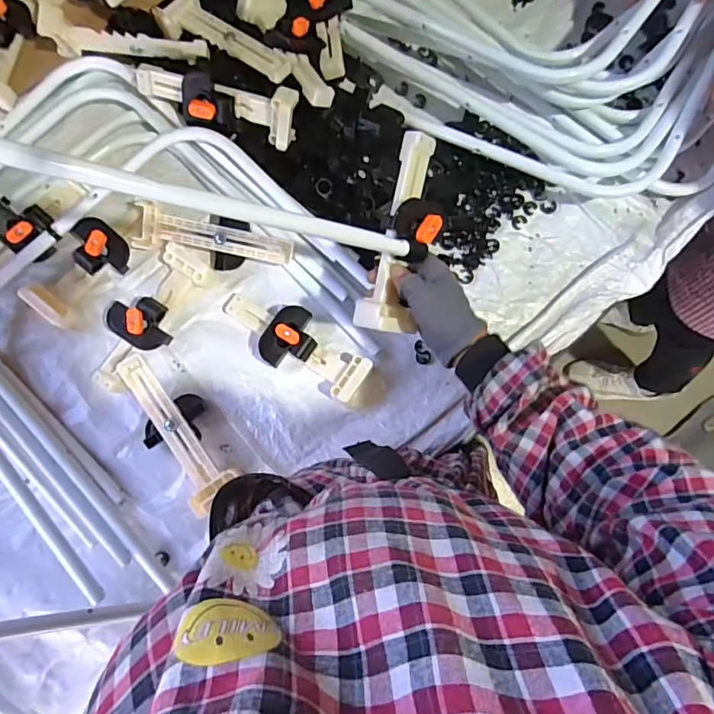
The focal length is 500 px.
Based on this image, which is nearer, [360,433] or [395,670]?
[395,670]

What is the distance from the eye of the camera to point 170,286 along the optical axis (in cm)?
64.3

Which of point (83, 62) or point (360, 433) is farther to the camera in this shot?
point (83, 62)

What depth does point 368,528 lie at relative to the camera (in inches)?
8.72

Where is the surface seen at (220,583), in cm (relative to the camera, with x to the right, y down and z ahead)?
(-5.7, 9.5, 20.8)

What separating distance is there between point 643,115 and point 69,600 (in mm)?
918

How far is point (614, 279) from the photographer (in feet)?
2.131

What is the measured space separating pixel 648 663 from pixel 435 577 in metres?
0.073

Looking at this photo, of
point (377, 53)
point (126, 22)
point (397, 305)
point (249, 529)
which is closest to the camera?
point (249, 529)

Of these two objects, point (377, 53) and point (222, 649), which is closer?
point (222, 649)

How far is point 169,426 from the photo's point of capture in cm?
57.3

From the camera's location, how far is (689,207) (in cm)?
66.8

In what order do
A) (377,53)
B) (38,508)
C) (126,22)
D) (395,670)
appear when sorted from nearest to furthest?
(395,670)
(38,508)
(126,22)
(377,53)

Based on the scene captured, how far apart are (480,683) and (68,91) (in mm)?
828

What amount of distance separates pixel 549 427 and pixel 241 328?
0.398 m

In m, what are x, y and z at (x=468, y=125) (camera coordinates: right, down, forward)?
(0.157, -0.326, 0.700)

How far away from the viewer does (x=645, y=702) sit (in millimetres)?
156

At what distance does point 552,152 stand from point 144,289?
22.73 inches

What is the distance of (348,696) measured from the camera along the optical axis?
0.546ft

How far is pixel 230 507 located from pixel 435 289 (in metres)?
0.279

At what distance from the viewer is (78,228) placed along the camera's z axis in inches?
24.91

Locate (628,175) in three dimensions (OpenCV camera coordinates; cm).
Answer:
(35.7, -23.8, 65.4)

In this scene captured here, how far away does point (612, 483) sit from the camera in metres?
0.346
